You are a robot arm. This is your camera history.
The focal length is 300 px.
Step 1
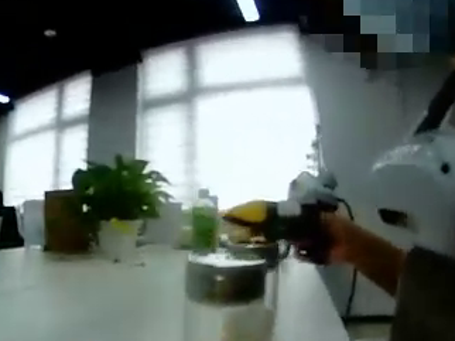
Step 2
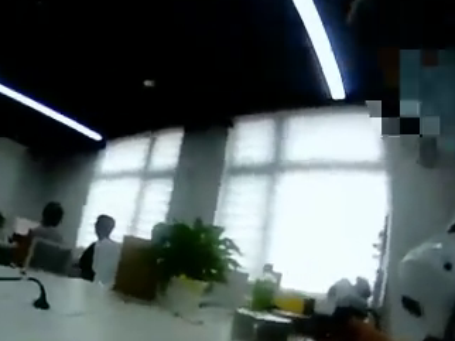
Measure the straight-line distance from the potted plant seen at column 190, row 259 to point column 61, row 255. Around 6.3 ft.
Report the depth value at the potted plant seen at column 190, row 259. Around 3.6 ft.
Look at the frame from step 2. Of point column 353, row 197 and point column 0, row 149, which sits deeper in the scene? Point column 0, row 149.
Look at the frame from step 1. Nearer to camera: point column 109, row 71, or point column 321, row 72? Point column 321, row 72.
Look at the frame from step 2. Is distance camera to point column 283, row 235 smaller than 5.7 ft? No.
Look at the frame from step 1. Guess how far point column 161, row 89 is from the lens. Around 9.7 ft.
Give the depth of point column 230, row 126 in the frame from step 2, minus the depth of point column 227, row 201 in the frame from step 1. 2.7 ft.
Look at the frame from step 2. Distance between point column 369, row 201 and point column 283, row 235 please Around 2.9 ft.
